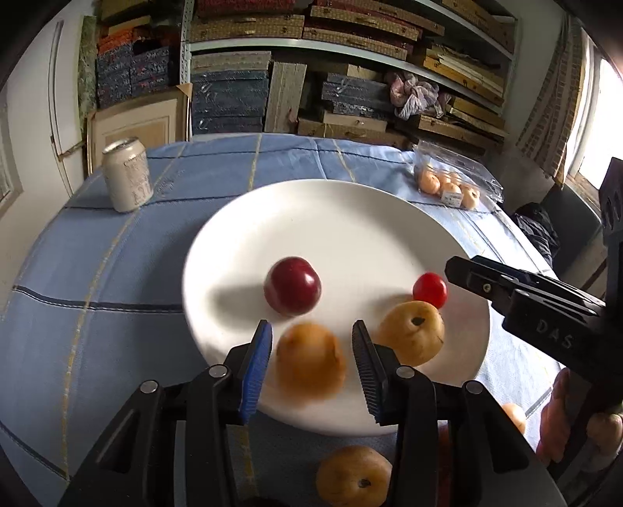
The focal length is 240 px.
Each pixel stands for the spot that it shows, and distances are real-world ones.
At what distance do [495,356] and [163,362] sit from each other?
289 mm

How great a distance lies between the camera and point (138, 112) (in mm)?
748

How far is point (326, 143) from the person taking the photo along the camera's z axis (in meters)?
0.448

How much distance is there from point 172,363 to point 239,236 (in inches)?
4.85

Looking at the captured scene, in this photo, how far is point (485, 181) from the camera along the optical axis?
34.6cm

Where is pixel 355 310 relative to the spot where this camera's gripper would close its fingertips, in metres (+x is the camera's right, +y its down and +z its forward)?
(0.035, 0.002, 0.059)

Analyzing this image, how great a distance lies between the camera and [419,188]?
14.88 inches

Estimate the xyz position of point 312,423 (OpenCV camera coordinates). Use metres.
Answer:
(0.000, 0.076, 0.098)

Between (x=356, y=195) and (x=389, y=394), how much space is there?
23.9 centimetres

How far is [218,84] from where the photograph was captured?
85.3cm

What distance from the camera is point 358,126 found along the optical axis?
1096 mm

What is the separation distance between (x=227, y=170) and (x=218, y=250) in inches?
8.29

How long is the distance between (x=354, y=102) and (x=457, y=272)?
1.209m

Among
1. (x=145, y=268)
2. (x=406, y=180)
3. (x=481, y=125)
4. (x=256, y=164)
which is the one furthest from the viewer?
(x=481, y=125)

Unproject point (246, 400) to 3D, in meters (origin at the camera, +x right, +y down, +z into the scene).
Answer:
(-0.022, 0.045, 0.069)

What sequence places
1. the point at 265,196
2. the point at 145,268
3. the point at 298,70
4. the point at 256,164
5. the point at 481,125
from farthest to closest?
the point at 481,125 → the point at 298,70 → the point at 256,164 → the point at 265,196 → the point at 145,268

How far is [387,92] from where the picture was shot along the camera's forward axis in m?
0.980

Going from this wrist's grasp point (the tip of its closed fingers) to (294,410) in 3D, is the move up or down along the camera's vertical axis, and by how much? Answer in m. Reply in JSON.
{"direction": "down", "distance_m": 0.038}

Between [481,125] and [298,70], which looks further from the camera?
[481,125]

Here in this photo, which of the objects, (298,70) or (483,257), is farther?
(298,70)

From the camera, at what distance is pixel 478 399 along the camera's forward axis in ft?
0.186

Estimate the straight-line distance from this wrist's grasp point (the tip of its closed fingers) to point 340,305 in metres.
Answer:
0.065

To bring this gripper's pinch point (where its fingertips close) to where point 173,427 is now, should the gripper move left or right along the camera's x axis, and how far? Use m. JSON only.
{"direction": "left", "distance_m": 0.049}

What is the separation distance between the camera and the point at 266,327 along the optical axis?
11.3cm

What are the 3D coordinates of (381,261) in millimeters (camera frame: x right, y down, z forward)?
(68, -4, 233)

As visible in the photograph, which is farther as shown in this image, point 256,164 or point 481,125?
point 481,125

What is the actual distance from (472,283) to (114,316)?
273 millimetres
